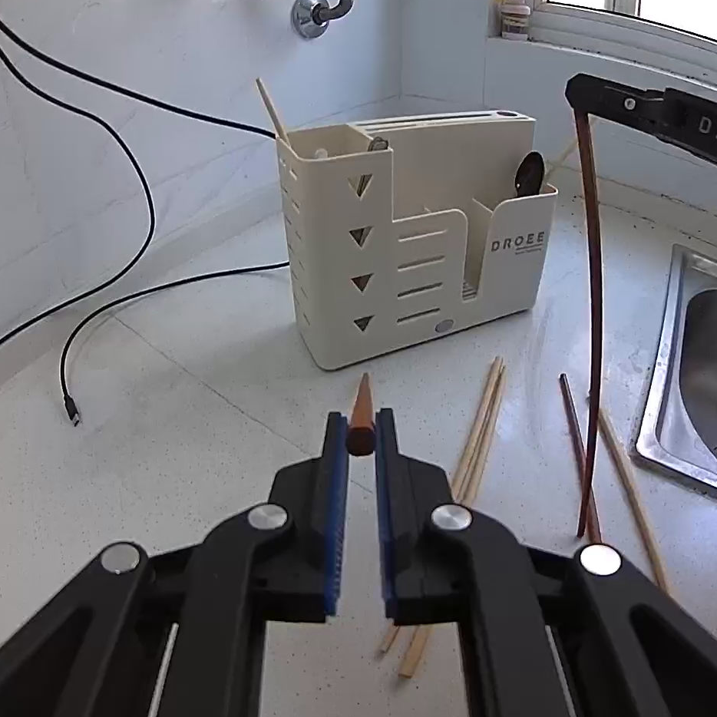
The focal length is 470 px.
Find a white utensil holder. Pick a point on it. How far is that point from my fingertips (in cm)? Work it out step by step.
Where the fingertips would meet: pixel (363, 437), depth ≈ 13.1 cm
White utensil holder: pixel (413, 241), depth ≈ 32.6 cm
Forward = object depth - fingertip depth = 32.6 - 13.1 = 19.5 cm
Right of the fingertips ≈ 3.5 cm
Down from the fingertips ≈ -8.6 cm
Total distance = sqrt(forward^2 + right^2 + down^2) = sqrt(19.5^2 + 3.5^2 + (-8.6)^2) = 21.6 cm
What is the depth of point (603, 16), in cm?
53.9
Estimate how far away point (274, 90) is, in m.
0.53
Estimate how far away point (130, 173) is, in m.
0.42
